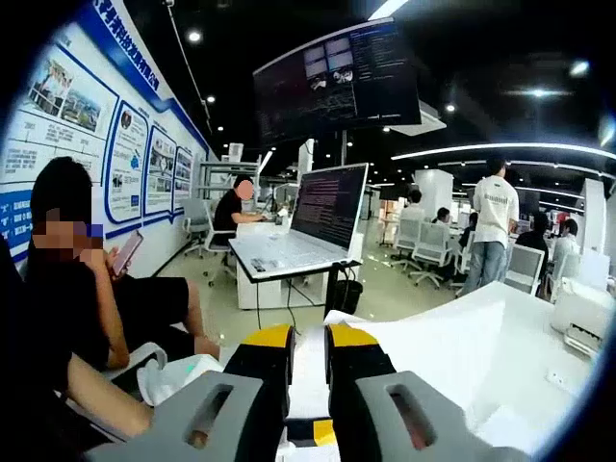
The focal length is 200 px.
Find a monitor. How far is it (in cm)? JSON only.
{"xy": [330, 194], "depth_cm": 59.1}
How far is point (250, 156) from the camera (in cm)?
509.3
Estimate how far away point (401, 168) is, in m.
5.00
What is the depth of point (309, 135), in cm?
59.8
